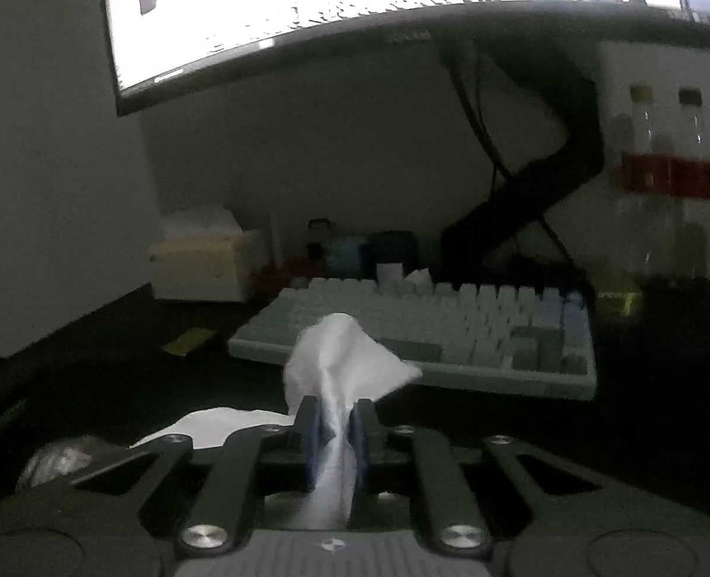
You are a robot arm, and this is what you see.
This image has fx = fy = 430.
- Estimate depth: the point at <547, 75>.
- around 18.2 inches
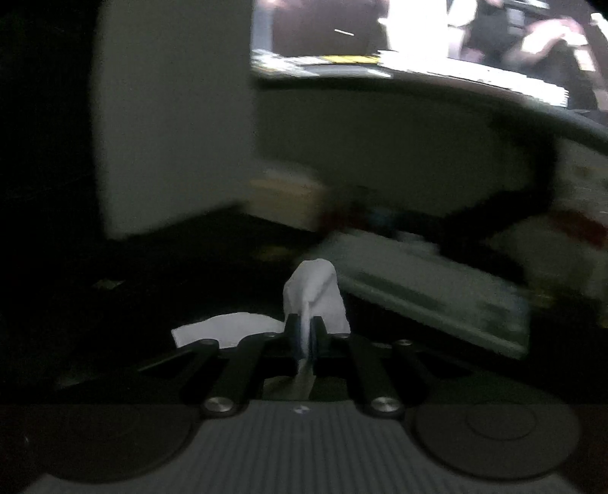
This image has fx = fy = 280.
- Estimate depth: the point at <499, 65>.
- around 8.2 inches
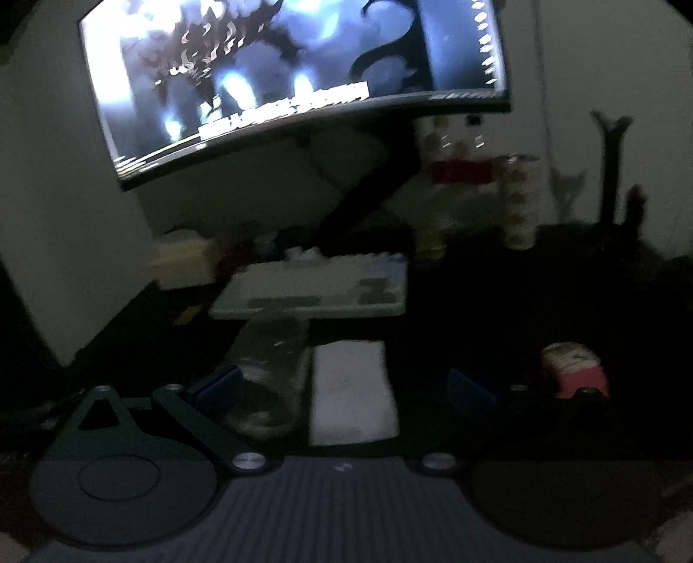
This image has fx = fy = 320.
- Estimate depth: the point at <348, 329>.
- around 17.8 inches
